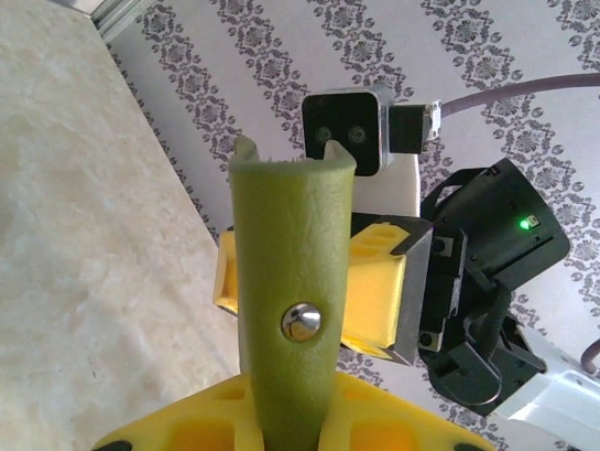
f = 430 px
Q: distance between the metal stud near (301, 321) and the point at (449, 387)? Report lengths in inches. A rough figure will do.
Answer:
Approximately 10 inches.
Tell me the distance between the camera and the point at (95, 179). Report lengths in inches. A rough figure will do.
Answer:
Approximately 20 inches.
Could you figure out which of the metal stud near (301, 321) and the point at (587, 215) is farther away?
Answer:
The point at (587, 215).
camera to the point at (134, 17) longer than camera to the point at (589, 29)?
Answer:
Yes.
Measure the point at (593, 189) to the point at (134, 17), straight line. Report lengths in inches. A rough figure will do.
Answer:
Approximately 31 inches.
